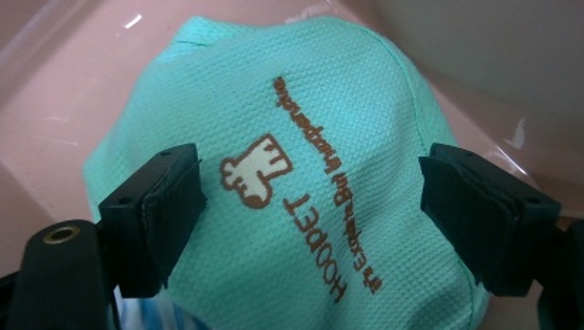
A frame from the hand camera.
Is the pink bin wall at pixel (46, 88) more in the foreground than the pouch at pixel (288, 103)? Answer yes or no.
no

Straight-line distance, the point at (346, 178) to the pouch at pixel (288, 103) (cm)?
3.1

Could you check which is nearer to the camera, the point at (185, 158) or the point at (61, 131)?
point at (185, 158)

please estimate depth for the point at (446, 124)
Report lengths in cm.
13.7

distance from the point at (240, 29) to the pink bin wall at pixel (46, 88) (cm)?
10.8

